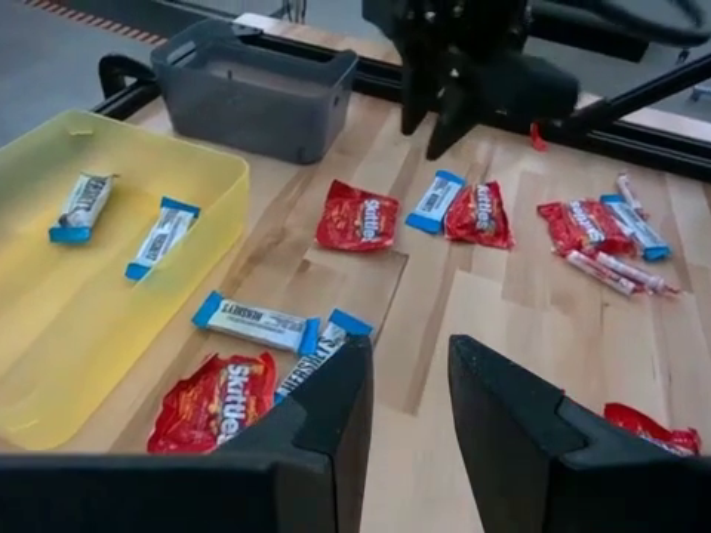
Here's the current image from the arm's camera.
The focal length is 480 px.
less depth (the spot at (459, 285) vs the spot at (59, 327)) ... The spot at (59, 327)
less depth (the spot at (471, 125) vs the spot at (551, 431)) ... The spot at (551, 431)
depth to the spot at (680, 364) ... 38.0 cm
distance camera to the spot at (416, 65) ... 36.3 cm
